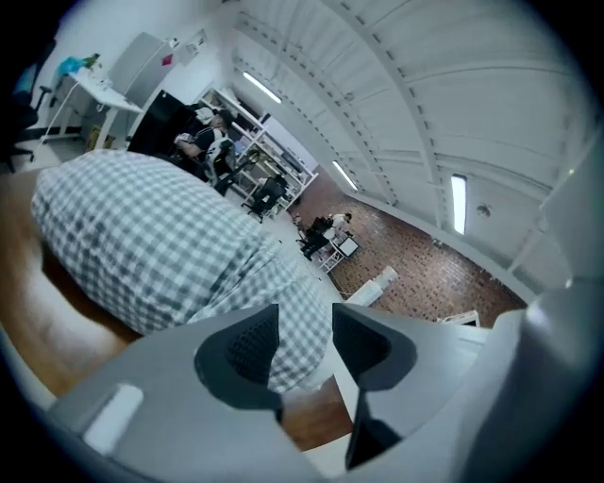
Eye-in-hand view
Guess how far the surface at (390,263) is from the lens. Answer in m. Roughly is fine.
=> 3.0 meters
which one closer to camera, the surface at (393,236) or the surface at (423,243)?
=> The surface at (423,243)
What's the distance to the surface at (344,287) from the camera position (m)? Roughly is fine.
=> 3.3 meters
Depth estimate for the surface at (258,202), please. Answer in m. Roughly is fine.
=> 2.9 meters
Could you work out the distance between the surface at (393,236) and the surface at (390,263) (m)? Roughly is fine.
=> 0.8 meters
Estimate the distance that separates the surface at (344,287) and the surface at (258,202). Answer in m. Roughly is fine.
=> 2.8 meters
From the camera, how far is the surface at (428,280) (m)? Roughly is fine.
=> 2.2 meters
